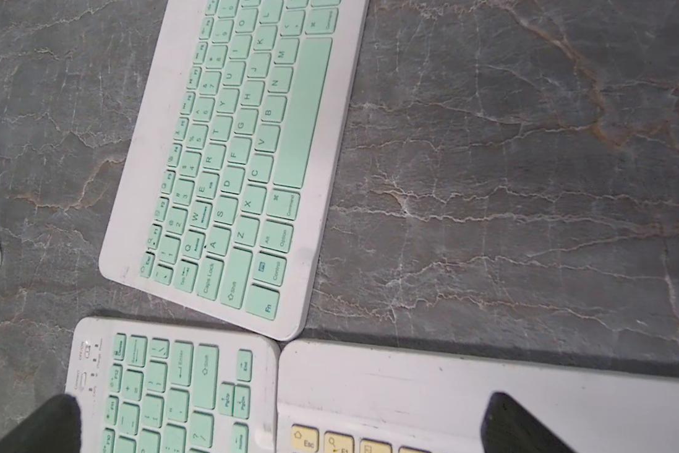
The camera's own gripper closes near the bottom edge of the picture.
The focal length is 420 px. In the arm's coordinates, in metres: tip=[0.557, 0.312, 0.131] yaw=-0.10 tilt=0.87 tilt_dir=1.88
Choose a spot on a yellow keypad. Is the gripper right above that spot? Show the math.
Yellow keypad: at (375, 452)
Spot straight below the gripper: (384, 384)
Error right in the image ≈ -0.006 m
Error up in the image ≈ -0.027 m
Image right, in the arm's axes = (cos(yaw), sin(yaw)) = (cos(-0.10), sin(-0.10)) = (0.995, -0.100)
Image up, in the arm's axes = (-sin(yaw), cos(yaw)) = (0.100, 0.995)
Move = error right × image right + error up × image up = -0.006 × (0.995, -0.100) + (-0.027) × (0.100, 0.995) = (-0.009, -0.026) m
Goal = tip + move = (0.557, 0.312) + (-0.009, -0.026) = (0.548, 0.286) m
Distance to move = √((-0.009)² + (-0.026)²) = 0.028 m
Lined up (within 0.02 m)? 0.028 ≥ 0.02, so no
